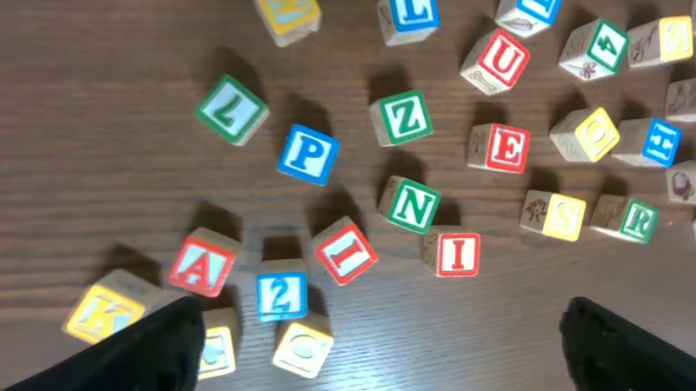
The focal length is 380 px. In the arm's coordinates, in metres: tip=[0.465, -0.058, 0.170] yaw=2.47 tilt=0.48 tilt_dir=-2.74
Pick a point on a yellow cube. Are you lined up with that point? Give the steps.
Yellow cube: at (304, 340)
Spot straight below the gripper: (317, 222)
Gap right in the picture ≈ -0.010 m
Gap up in the picture ≈ -0.071 m
Picture right, in the arm's axes = (cos(yaw), sin(yaw)) = (cos(2.47), sin(2.47)) = (-0.783, 0.622)
Picture up, in the arm's axes = (-sin(yaw), cos(yaw)) = (-0.622, -0.783)
Move = gap right × picture right + gap up × picture up = -0.010 × (-0.783, 0.622) + (-0.071) × (-0.622, -0.783) = (0.052, 0.049) m
Target = tip + move = (0.465, -0.058) + (0.052, 0.049) = (0.517, -0.009) m
Distance to move = √(0.052² + 0.049²) = 0.071 m
Lined up (within 0.02 m)? 0.071 ≥ 0.02, so no
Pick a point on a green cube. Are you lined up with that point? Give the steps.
Green cube: at (233, 112)
Spot straight below the gripper: (317, 222)
Gap right in the picture ≈ -0.051 m
Gap up in the picture ≈ 0.069 m
Picture right, in the arm's axes = (cos(yaw), sin(yaw)) = (cos(2.47), sin(2.47)) = (-0.783, 0.622)
Picture up, in the arm's axes = (-sin(yaw), cos(yaw)) = (-0.622, -0.783)
Move = gap right × picture right + gap up × picture up = -0.051 × (-0.783, 0.622) + 0.069 × (-0.622, -0.783) = (-0.003, -0.086) m
Target = tip + move = (0.465, -0.058) + (-0.003, -0.086) = (0.462, -0.144) m
Distance to move = √((-0.003)² + (-0.086)²) = 0.086 m
Lined up (within 0.02 m)? 0.086 ≥ 0.02, so no
